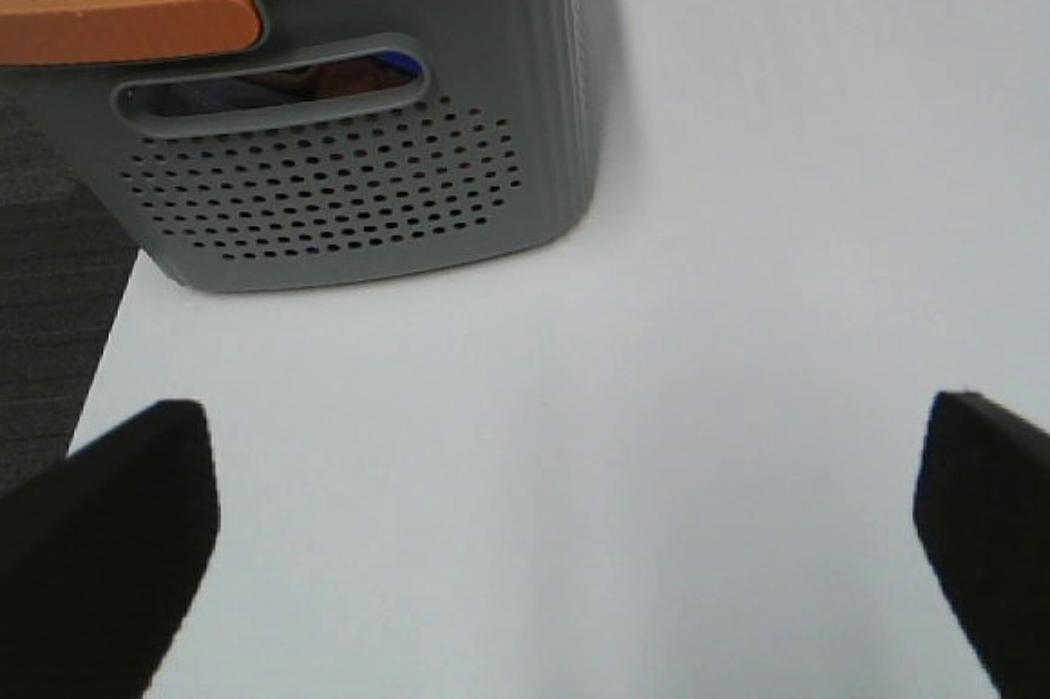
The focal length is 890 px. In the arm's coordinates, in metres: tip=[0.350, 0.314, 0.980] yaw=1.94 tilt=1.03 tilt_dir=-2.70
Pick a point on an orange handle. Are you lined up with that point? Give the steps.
Orange handle: at (127, 20)
Where the gripper would land if it went straight down: below the picture
Gap right in the picture ≈ -0.155 m
Gap up in the picture ≈ 0.194 m
Picture right, in the arm's axes = (cos(yaw), sin(yaw)) = (cos(1.94), sin(1.94)) = (-0.361, 0.933)
Picture up, in the arm's axes = (-sin(yaw), cos(yaw)) = (-0.933, -0.361)
Move = gap right · picture right + gap up · picture up = -0.155 · (-0.361, 0.933) + 0.194 · (-0.933, -0.361) = (-0.125, -0.215) m
Goal = tip + move = (0.350, 0.314) + (-0.125, -0.215) = (0.225, 0.099) m
Length of the move = √((-0.125)² + (-0.215)²) = 0.249 m
Lined up (within 0.02 m)? 0.249 ≥ 0.02, so no
